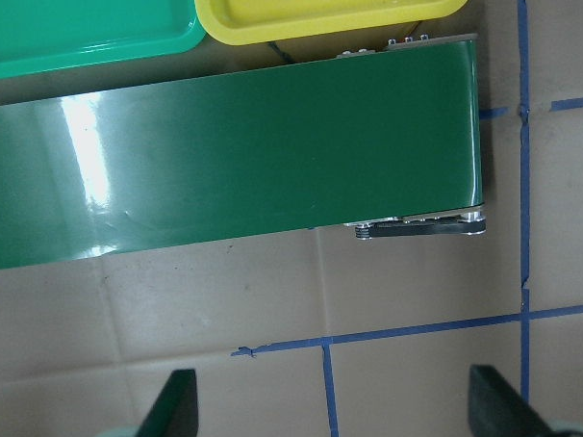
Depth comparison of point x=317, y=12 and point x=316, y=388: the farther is point x=316, y=388.
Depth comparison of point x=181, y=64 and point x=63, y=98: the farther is point x=181, y=64.
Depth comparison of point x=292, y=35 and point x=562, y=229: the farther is point x=562, y=229.
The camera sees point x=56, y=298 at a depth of 51.8 cm.
